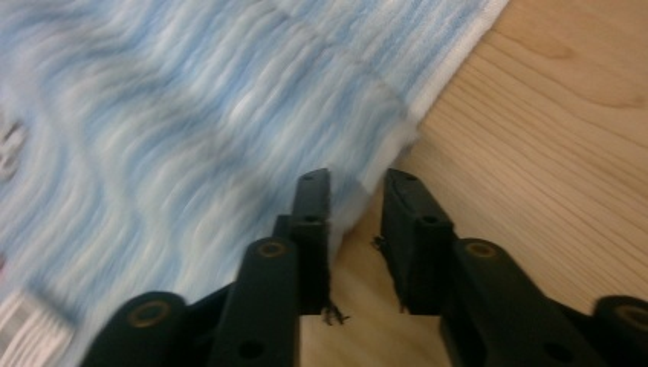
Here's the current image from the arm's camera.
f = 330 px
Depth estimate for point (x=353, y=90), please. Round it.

12cm.

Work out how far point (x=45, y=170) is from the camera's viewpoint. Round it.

13cm.

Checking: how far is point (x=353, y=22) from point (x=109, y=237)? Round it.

13cm.

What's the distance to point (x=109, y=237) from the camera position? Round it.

12cm.

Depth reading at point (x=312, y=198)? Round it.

9cm.

